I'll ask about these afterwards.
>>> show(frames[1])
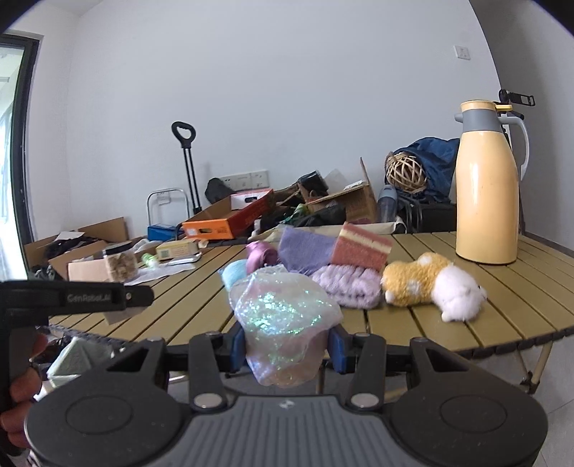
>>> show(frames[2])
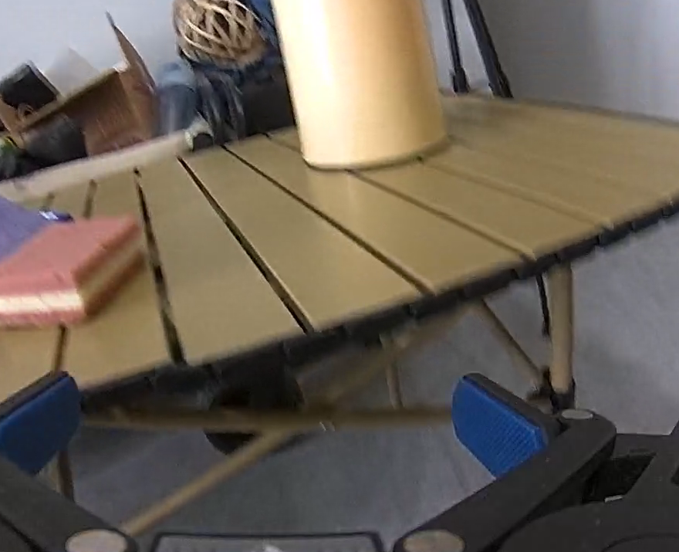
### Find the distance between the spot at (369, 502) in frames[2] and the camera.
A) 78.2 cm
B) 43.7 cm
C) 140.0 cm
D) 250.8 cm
A

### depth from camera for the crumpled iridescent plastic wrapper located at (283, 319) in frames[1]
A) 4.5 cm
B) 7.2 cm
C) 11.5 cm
C

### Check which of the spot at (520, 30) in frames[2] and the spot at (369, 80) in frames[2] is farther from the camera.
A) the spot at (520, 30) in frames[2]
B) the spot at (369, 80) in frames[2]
A

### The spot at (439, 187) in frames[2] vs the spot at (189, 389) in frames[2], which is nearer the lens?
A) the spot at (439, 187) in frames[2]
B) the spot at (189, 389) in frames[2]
B

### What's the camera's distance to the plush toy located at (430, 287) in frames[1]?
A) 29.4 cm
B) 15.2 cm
A

